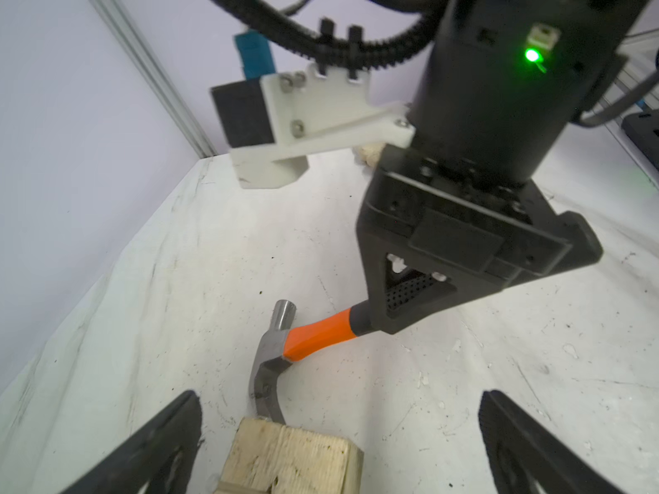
Does the end effector need a leftward or rightward shift to align with the block near x=294, y=464? left
Can you tell how far the block near x=294, y=464 is from the camera (centimetres)? Leave out the unit. 16.9
How much up or down, in tool terms, separates the jaws' aim from the block near x=294, y=464 (centimetres)? 9.7 down
